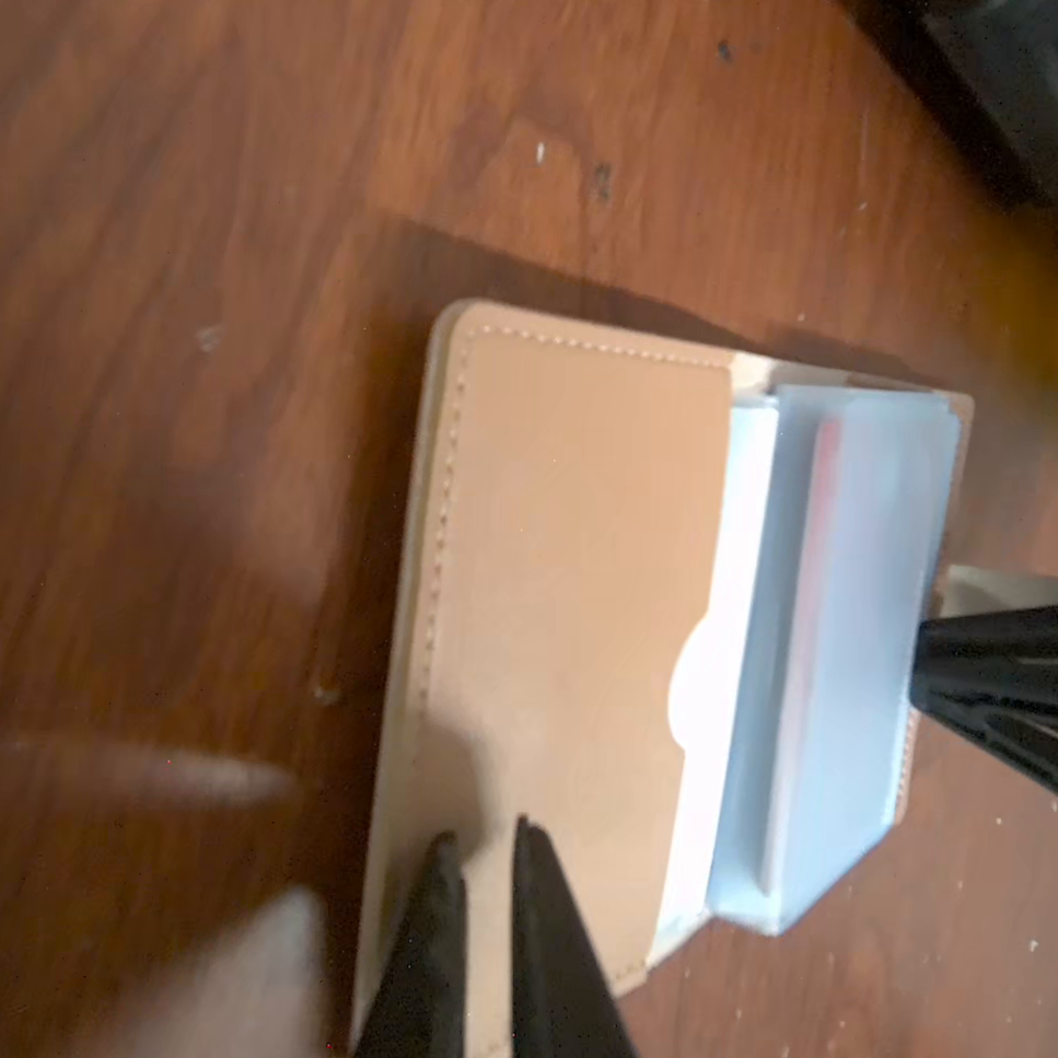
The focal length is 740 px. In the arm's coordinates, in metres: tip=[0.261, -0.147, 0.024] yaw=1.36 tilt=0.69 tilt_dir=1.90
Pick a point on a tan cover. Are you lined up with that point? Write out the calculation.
Tan cover: at (572, 429)
Where the gripper would land if lowered straight down: (424, 809)
Offset right in the picture ≈ 0.020 m
Offset up in the picture ≈ 0.050 m
Picture right, in the arm's axes = (cos(yaw), sin(yaw)) = (cos(1.36), sin(1.36)) = (0.209, 0.978)
Picture up, in the arm's axes = (-sin(yaw), cos(yaw)) = (-0.978, 0.209)
Move = offset right × picture right + offset up × picture up = 0.020 × (0.209, 0.978) + 0.050 × (-0.978, 0.209) = (-0.045, 0.030) m
Goal = tip + move = (0.261, -0.147) + (-0.045, 0.030) = (0.216, -0.117) m
Distance to move = √((-0.045)² + 0.030²) = 0.054 m
Lined up (within 0.02 m)? 0.054 ≥ 0.02, so no
